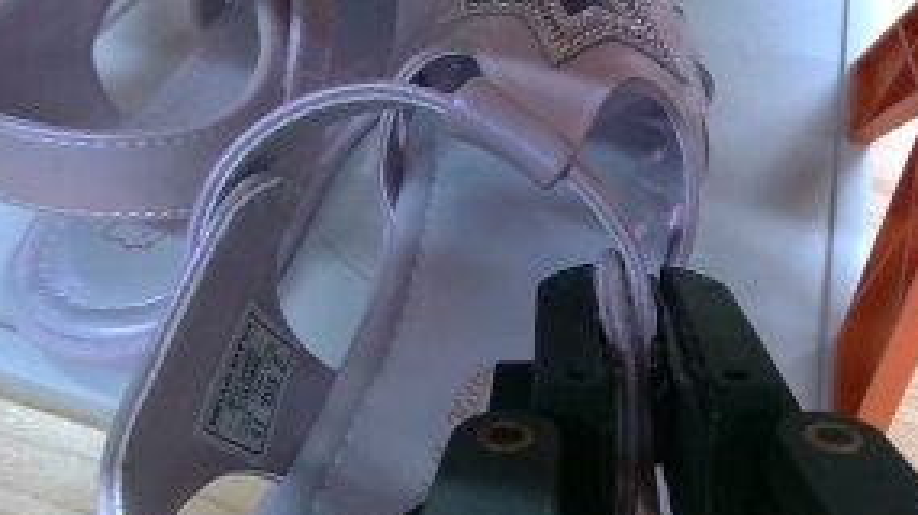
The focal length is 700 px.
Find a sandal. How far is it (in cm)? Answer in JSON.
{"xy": [555, 78], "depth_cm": 10.0}
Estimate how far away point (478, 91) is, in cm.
9.2
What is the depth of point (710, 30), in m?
0.23
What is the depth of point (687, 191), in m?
0.12
